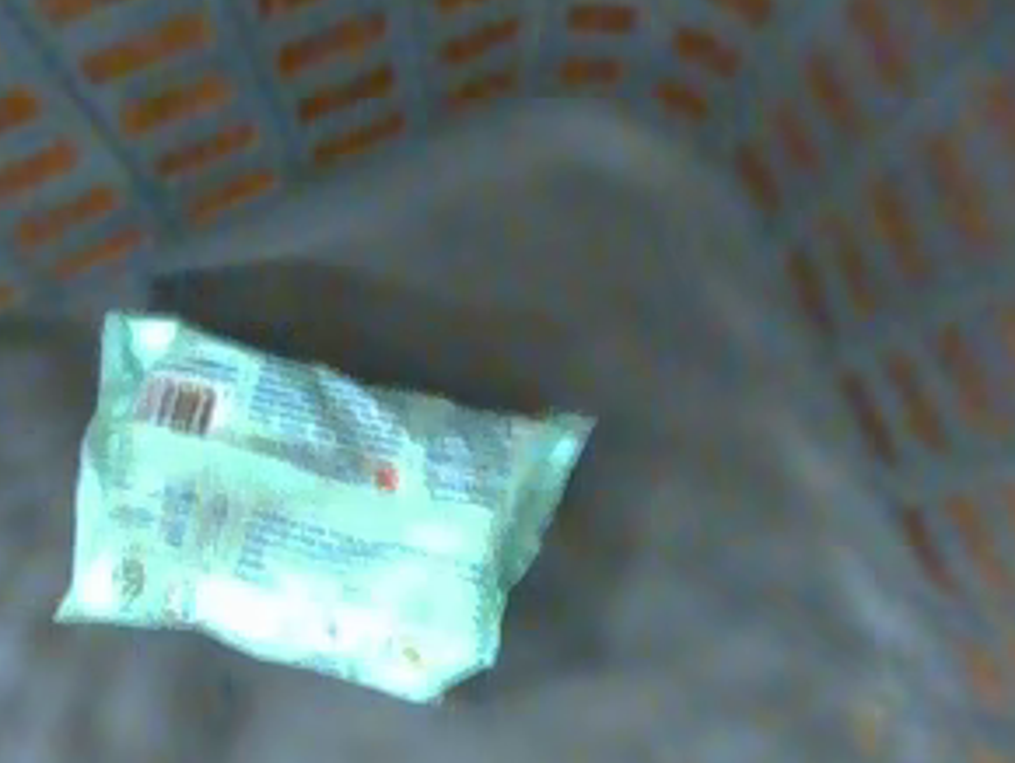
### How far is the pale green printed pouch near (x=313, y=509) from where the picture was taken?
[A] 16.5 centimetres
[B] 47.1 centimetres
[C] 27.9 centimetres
C

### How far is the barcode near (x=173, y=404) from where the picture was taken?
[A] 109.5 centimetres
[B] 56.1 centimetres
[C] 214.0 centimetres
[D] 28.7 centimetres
D

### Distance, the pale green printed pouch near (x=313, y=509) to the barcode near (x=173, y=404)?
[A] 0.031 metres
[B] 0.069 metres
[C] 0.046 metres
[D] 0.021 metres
C

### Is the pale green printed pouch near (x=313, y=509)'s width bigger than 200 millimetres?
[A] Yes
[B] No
B

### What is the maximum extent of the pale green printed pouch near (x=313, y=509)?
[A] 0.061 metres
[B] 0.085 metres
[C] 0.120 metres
C

